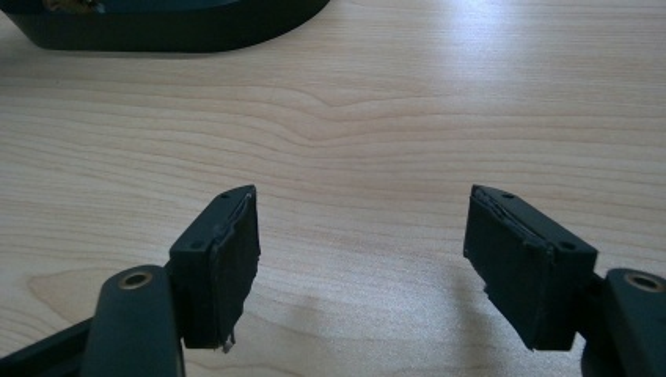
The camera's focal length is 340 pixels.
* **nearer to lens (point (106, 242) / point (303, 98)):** point (106, 242)
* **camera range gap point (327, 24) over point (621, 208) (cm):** 10.5
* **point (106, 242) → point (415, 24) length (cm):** 20.8
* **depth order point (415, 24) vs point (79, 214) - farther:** point (415, 24)
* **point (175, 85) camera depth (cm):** 21.7
